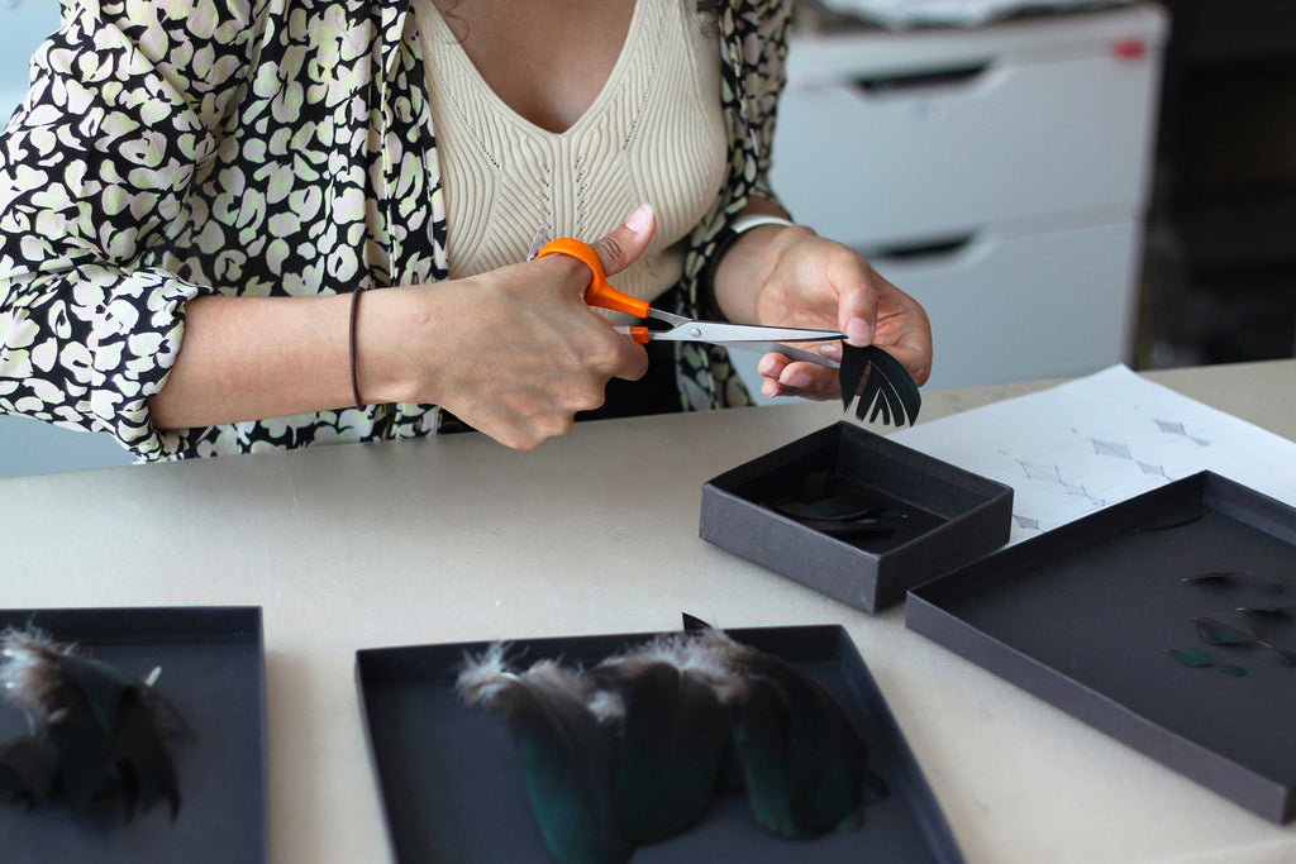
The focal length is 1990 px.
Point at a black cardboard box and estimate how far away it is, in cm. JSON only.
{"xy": [870, 559], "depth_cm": 86.1}
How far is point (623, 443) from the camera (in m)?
1.032
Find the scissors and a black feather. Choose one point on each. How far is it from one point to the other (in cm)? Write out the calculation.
Scissors: pixel (684, 323), depth ≈ 96.0 cm
Black feather: pixel (794, 745), depth ≈ 77.1 cm
Gap across the image ≈ 17.8 cm
Depth gap = 96.0 − 77.1 = 18.9 cm
Straight-line distance = √(gap across the image² + depth gap²) = √(17.8² + 18.9²) = 26.0 cm
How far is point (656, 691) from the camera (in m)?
0.782
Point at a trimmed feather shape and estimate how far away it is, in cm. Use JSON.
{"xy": [877, 386], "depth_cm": 96.6}
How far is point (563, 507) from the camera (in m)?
0.962
